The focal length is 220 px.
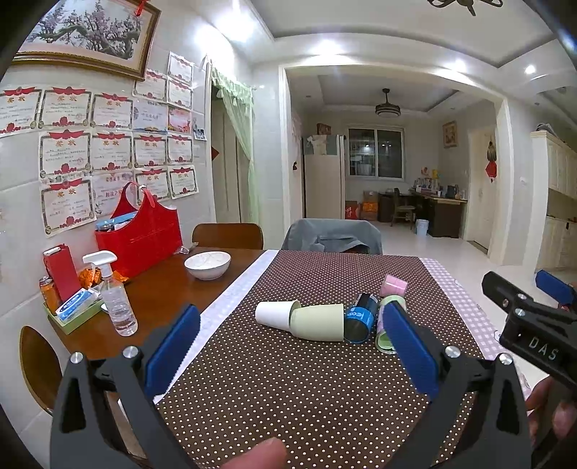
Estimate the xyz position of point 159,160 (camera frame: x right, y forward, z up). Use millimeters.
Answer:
(-751, 1056, 470)

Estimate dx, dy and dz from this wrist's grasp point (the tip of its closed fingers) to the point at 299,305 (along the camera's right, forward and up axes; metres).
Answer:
(0.021, 0.350, -0.105)

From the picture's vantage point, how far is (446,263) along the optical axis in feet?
7.759

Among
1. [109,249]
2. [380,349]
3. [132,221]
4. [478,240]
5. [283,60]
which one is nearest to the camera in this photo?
[380,349]

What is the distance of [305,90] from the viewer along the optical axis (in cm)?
311.5

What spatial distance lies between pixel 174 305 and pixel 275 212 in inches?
83.56

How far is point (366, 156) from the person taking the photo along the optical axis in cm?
464.8

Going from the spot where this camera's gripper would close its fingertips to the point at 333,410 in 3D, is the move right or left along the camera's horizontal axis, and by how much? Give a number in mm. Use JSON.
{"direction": "right", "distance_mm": 66}

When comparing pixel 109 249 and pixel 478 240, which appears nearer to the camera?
pixel 109 249

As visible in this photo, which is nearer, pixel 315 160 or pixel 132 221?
pixel 132 221

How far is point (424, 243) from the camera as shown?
3.111m

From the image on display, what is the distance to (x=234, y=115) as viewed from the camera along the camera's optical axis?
183.9 centimetres

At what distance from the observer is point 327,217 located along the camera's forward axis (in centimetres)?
407.3

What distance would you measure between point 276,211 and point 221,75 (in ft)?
5.371

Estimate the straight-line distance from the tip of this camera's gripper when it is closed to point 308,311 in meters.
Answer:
0.314

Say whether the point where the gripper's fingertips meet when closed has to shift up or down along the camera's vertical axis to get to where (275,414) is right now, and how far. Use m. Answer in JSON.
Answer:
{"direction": "down", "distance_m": 0.226}

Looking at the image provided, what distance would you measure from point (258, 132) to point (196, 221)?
1.452 metres

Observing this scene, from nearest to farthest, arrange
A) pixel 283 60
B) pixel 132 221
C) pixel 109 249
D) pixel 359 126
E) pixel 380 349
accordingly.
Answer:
pixel 380 349, pixel 109 249, pixel 132 221, pixel 283 60, pixel 359 126

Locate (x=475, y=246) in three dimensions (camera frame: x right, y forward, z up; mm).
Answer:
(3170, 2824, -77)

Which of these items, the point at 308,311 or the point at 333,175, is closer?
the point at 308,311

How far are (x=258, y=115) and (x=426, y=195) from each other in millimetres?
3440

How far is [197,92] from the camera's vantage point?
1.281 meters

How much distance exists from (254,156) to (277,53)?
1.338 meters

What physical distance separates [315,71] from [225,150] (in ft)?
4.883

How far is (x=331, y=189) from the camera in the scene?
390.4 centimetres

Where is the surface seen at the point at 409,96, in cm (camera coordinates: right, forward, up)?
(225.9, 305.7, 275.4)

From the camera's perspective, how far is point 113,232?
63.6cm
